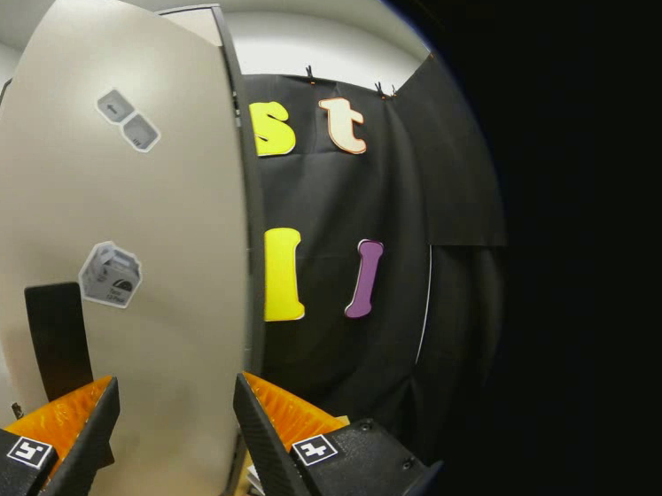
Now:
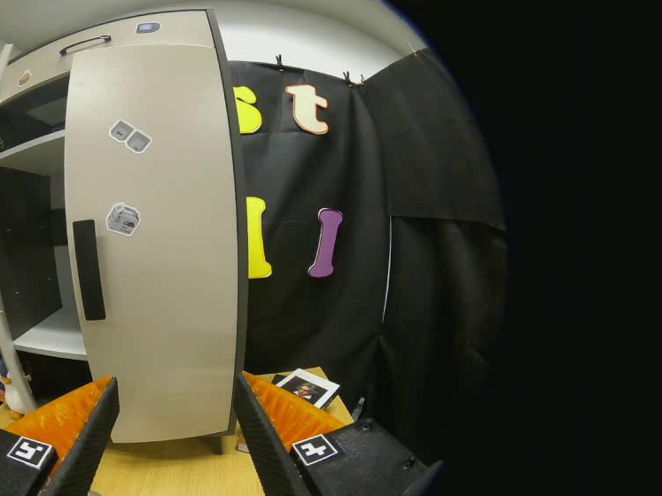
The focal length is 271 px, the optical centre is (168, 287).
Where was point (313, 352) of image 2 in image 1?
[341, 398]
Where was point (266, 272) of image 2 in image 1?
[298, 313]
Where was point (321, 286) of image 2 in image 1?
[357, 327]
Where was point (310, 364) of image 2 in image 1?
[337, 410]
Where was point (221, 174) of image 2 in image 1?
[231, 202]
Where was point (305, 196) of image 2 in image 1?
[343, 226]
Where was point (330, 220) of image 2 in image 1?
[370, 253]
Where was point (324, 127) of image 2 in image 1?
[362, 145]
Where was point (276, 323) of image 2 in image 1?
[305, 368]
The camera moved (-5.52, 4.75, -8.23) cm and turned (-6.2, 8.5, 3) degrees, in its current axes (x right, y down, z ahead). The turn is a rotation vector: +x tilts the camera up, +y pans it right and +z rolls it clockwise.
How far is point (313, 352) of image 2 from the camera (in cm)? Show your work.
In image 1: (341, 398)
Lens distortion: too large to triangulate
Depth by eye ≈ 100.0 cm
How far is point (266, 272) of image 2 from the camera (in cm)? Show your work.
In image 1: (298, 313)
Lens distortion: too large to triangulate
Depth by eye ≈ 93.4 cm
